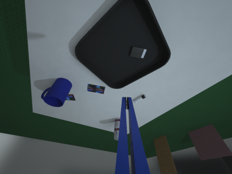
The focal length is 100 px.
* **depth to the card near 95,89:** 19.9in.
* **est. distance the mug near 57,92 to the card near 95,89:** 6.6in.
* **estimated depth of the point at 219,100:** 72.1in.
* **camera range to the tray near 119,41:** 13.3in.
